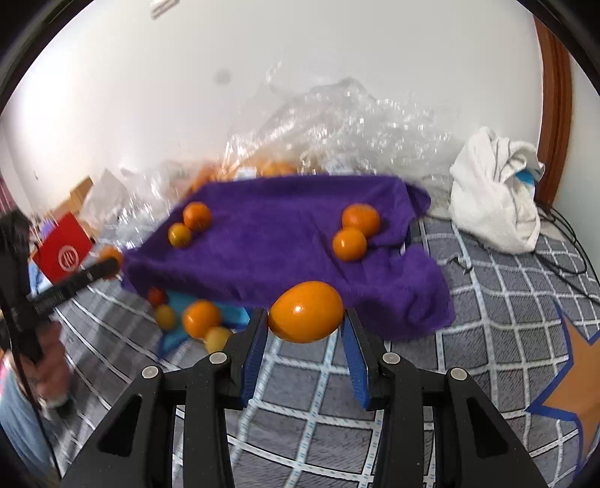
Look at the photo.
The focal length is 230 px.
Input: When you look at this photo, can you tell me which of the two, the spot at pixel (355, 156) or the spot at pixel (293, 380), is positioned farther away from the camera that took it?
[A] the spot at pixel (355, 156)
[B] the spot at pixel (293, 380)
Output: A
Input: need distance the spot at pixel (164, 194) to the spot at pixel (355, 156)
[A] 36.2 centimetres
[B] 19.2 centimetres
[C] 68.6 centimetres
Output: A
Input: Compute the depth of the spot at pixel (164, 194) in camera coordinates.
[A] 38.6 centimetres
[B] 19.4 centimetres
Output: A
Input: Could you estimate how far the spot at pixel (275, 96) is from the camera?
[A] 36.8 centimetres
[B] 61.4 centimetres
Output: A
Input: Find the distance between the spot at pixel (121, 239) and the camera.
[A] 36.1 centimetres
[B] 137.9 centimetres
[C] 70.6 centimetres
Output: A
Input: What's the camera's distance to the spot at pixel (156, 213)?
[A] 23.2 centimetres
[B] 62.6 centimetres
[C] 38.1 centimetres
[D] 14.1 centimetres
Output: C
